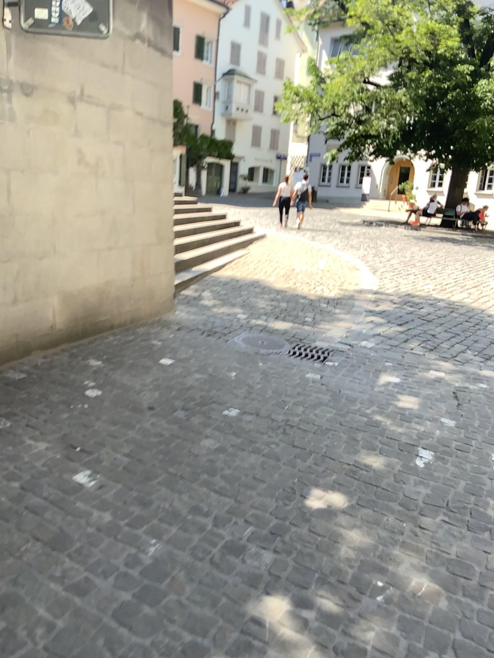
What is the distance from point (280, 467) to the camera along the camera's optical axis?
279cm

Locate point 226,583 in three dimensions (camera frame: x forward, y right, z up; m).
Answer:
(1.96, -0.08, -0.92)

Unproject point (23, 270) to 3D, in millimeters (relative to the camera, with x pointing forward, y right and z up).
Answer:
(3822, -1572, 400)

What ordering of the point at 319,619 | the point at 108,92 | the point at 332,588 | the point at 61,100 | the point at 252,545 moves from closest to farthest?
the point at 319,619
the point at 332,588
the point at 252,545
the point at 61,100
the point at 108,92

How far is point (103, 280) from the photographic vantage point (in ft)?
15.3

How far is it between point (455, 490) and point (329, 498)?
68cm

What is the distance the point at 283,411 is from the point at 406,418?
81cm

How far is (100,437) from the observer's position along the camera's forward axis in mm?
2889

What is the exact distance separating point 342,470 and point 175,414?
3.46ft

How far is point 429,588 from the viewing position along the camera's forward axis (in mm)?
2043

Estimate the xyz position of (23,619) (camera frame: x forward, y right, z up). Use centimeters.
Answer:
(171, -70, -91)

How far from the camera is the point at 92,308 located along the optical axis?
4570 mm

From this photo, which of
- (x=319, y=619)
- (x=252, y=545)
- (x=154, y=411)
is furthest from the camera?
(x=154, y=411)

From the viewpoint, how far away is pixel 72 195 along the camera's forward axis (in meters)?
4.18

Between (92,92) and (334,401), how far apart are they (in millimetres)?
2997

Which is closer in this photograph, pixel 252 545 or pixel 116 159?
pixel 252 545

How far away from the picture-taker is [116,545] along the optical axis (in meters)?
2.09

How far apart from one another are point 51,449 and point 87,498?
48cm

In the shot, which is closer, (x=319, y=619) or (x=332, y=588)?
(x=319, y=619)

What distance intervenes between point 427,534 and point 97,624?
1.41 meters

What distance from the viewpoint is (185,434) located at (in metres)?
3.03

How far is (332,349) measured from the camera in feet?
16.3

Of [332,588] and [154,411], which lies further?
[154,411]
